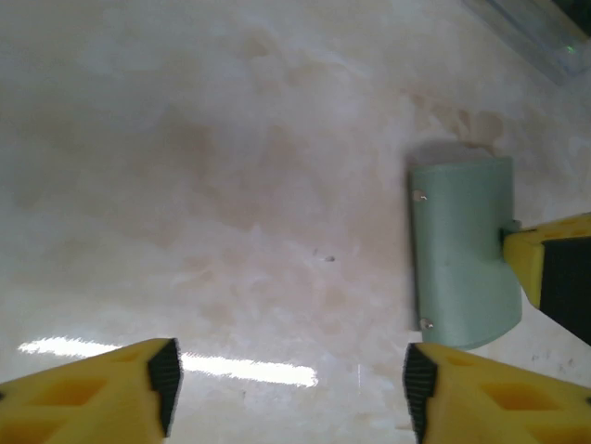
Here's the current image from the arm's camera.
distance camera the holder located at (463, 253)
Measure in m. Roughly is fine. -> roughly 0.21 metres
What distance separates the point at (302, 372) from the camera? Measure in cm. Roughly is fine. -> roughly 20 centimetres
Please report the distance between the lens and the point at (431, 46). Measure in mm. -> roughly 207 millimetres
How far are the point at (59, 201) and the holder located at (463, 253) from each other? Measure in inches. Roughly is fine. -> roughly 8 inches
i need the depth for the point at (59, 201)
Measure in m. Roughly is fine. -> roughly 0.14 metres
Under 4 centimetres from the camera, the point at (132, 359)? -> no
